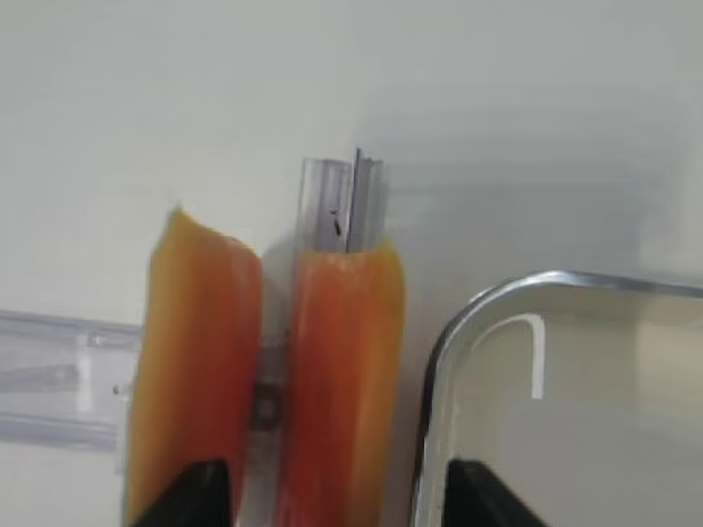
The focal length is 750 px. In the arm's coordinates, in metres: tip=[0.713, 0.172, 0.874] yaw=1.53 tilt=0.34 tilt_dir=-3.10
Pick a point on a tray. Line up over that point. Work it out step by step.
Tray: pixel (421, 490)
Going straight down, the gripper lands at: (337, 491)
Gap right in the image ~ 0.021 m
Gap up in the image ~ -0.020 m
Image right, in the arm's axes = (cos(yaw), sin(yaw)) = (cos(1.53), sin(1.53)) = (0.041, 0.999)
Image up, in the arm's axes = (-sin(yaw), cos(yaw)) = (-0.999, 0.041)
Move = gap right * image right + gap up * image up = 0.021 * (0.041, 0.999) + (-0.020) * (-0.999, 0.041) = (0.021, 0.020) m
Target = tip + move = (0.713, 0.172) + (0.021, 0.020) = (0.734, 0.192) m
Length of the move = sqrt(0.021**2 + 0.020**2) = 0.029 m
Lined up already (within 0.02 m)? 0.029 >= 0.02, so no
